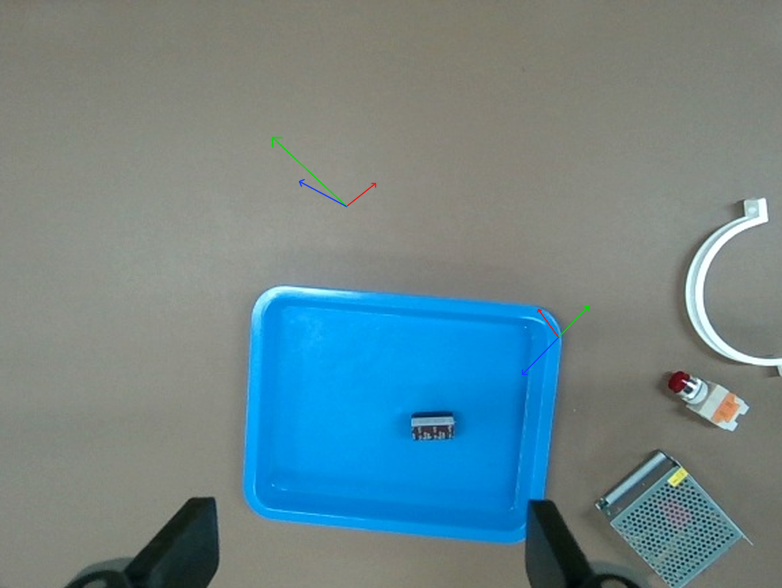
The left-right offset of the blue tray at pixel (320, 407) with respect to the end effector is 8.8 centimetres left.
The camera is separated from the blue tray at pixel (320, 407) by 60.2 centimetres.
